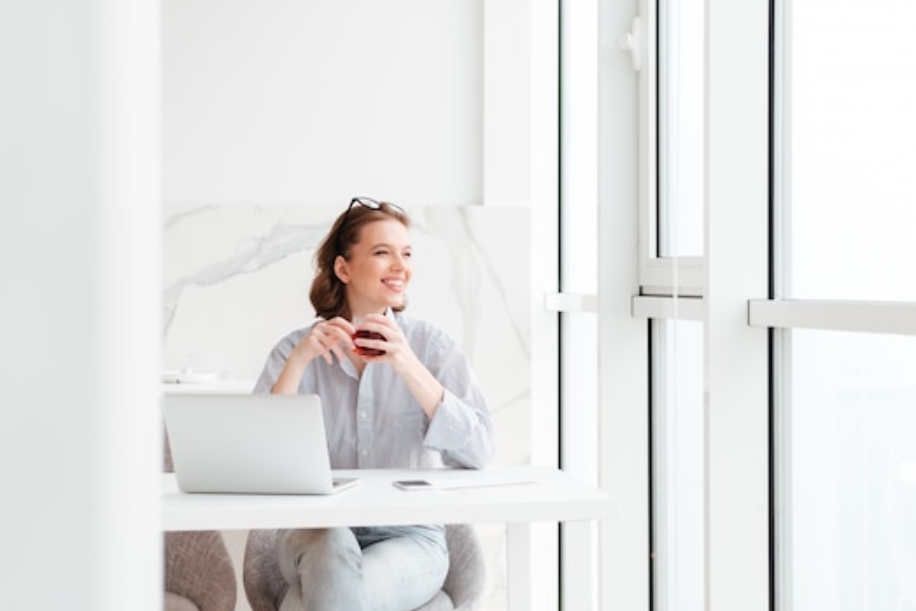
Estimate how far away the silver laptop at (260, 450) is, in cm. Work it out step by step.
Opposite edges: (176, 478), (357, 478)
Physical size ≈ 35.0 cm
Size in pixels = 357 − 176 = 181 px
Focal length ≈ 1180 px
Depth = focal length × physical size ÷ size in pixels = 1180 × 35.0 ÷ 181 = 228.2 cm
